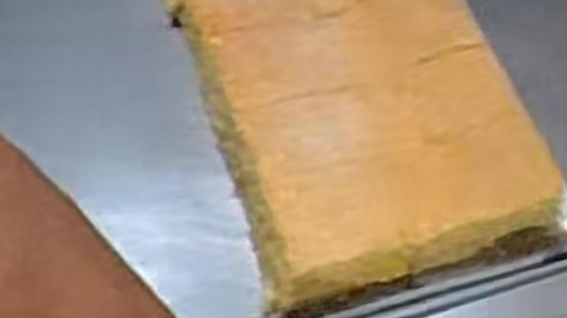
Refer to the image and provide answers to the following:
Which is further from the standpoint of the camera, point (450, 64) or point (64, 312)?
point (450, 64)

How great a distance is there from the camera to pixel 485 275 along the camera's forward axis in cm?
61.9

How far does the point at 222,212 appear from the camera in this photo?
64.5 centimetres

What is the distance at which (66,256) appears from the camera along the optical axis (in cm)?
32.5

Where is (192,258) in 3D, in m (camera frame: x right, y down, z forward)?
(-0.049, 0.054, 0.636)

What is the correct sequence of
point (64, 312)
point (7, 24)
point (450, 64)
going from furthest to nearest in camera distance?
point (7, 24) → point (450, 64) → point (64, 312)

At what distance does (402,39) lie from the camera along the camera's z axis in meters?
0.648

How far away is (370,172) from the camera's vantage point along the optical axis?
591mm

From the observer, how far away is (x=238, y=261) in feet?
2.070

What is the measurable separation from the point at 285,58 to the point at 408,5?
0.272ft

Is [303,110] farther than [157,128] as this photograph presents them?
No

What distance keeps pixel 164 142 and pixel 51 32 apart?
0.382 ft

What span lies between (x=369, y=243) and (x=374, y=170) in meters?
0.043

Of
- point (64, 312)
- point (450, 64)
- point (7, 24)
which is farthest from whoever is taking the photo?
point (7, 24)

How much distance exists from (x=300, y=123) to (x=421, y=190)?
7.4cm

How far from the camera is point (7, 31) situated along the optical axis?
74.1cm

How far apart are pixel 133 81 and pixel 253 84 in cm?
10.5

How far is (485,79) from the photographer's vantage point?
62.6cm

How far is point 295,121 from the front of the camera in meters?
0.607

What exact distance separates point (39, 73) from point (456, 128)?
270 millimetres

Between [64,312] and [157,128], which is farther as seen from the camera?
[157,128]

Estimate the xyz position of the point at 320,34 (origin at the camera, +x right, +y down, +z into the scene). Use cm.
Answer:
(2.1, -7.1, 65.5)

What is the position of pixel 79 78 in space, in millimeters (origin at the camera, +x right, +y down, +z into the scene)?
(-123, -49, 712)
